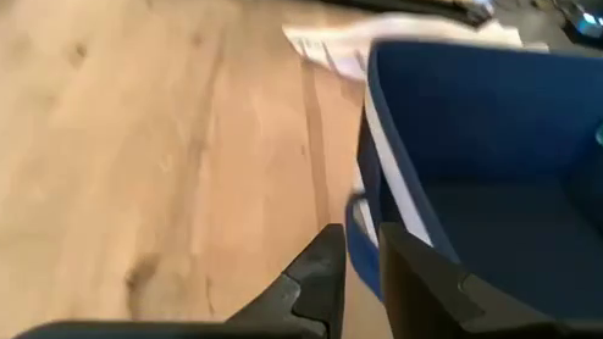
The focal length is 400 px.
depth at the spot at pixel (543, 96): 32.8 cm
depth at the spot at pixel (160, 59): 41.3 cm
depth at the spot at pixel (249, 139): 36.2 cm
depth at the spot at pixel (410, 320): 7.7 cm
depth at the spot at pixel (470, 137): 34.3 cm
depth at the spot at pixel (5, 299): 23.0 cm
